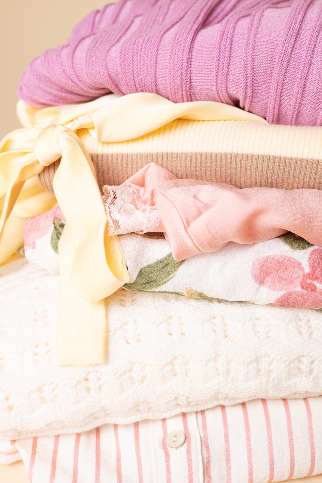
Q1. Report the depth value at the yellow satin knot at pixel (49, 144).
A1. around 15 in

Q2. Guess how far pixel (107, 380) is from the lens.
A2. around 14 in

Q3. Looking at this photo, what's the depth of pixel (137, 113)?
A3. around 15 in

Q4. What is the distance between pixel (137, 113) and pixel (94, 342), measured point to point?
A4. around 6 in

